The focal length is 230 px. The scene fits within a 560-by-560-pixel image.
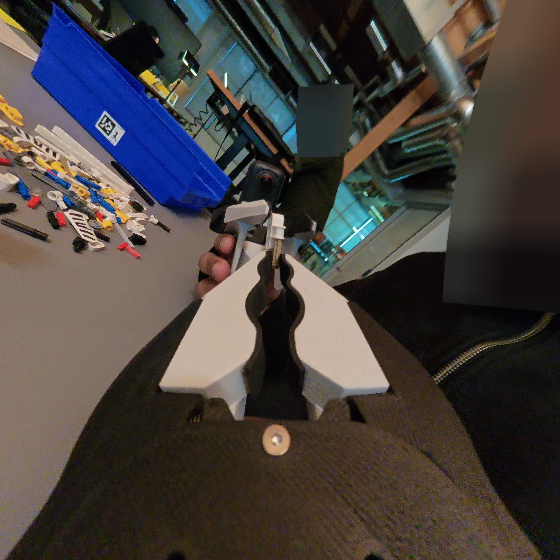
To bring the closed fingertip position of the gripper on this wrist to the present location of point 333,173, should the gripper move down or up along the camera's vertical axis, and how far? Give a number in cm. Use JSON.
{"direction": "up", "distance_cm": 85.1}

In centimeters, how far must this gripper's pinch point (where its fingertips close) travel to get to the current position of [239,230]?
4.8

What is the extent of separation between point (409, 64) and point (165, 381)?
368.9 cm

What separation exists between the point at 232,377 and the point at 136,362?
30 mm

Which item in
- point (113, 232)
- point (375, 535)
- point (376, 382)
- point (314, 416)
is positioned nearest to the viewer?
point (375, 535)

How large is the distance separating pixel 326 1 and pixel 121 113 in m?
4.675

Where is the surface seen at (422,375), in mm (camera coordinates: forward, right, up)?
(68, 41, -28)

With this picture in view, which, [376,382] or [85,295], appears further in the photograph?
[85,295]

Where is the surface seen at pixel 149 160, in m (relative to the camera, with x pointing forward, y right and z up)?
(0.380, -0.211, 0.194)

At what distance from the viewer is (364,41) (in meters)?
3.161

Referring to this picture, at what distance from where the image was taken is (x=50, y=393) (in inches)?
4.65

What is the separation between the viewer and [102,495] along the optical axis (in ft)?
0.140

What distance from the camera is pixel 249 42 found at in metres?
4.904

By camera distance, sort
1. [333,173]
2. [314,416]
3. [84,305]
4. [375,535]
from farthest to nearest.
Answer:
[333,173], [314,416], [84,305], [375,535]

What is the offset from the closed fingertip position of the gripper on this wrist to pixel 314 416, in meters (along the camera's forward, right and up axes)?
(0.037, 0.028, -0.125)

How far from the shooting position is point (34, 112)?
29.5 cm

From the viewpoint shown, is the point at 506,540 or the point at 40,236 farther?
the point at 40,236

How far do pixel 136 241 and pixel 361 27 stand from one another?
4434 millimetres

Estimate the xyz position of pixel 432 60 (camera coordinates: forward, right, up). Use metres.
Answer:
(2.053, 1.331, 1.915)

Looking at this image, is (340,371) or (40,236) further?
(40,236)

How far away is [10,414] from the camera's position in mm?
103

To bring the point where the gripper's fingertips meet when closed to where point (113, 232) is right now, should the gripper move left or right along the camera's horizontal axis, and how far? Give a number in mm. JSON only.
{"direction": "left", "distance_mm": 176}

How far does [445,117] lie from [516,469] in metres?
2.857

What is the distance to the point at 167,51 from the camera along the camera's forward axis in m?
4.557

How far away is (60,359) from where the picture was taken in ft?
0.432

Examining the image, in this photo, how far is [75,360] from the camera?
0.137m

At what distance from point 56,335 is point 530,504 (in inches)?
11.31
